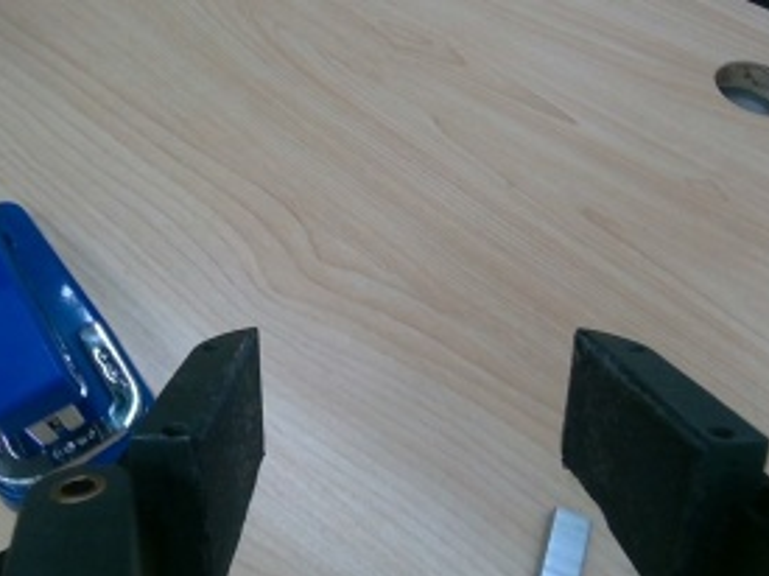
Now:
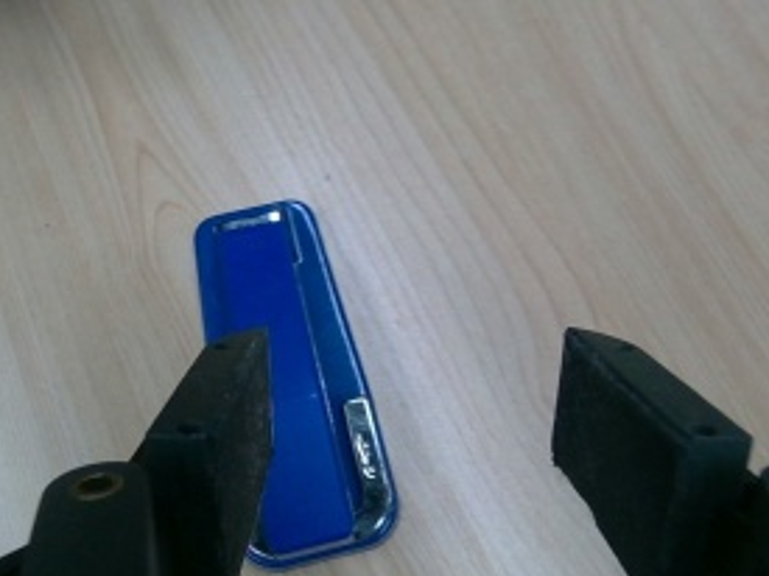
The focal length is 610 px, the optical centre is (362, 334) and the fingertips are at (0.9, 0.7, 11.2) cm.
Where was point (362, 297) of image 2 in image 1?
[89, 264]
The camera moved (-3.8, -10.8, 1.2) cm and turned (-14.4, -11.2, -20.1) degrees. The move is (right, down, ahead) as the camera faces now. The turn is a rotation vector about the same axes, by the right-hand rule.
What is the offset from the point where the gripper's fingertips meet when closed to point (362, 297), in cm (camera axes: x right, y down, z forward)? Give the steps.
Match in image 1: (89, 264)
Lens distortion: small
With the camera's turn undone = (89, 264) rotated by (14.4, 11.2, 20.1) degrees = (272, 40)
Parallax in y = 40 - 297 = -257 px
Pixels from centre = 40 - 334 = -294 px
Depth = (focal length × move down - pixels from centre × move ahead) / parallax = (610 × (-10.8) - (-294) × 1.2) / (-257) = (-6588 - (-352.8)) / (-257) = -6235.2 / (-257) = 24.3 cm
Right of the camera = (x - centre x) × depth / focal length = (362 - 362) × 24.3 / 610 = 0.0 cm
Down from the camera = (y - centre y) × depth / focal length = (297 - 334) × 24.3 / 610 = -1.5 cm
Offset = (right, down, depth) - fingertips = (0.0, -1.5, 24.3) - (0.9, 0.7, 11.2) = (-0.9, -2.2, 13.1) cm
Between the fingers? no
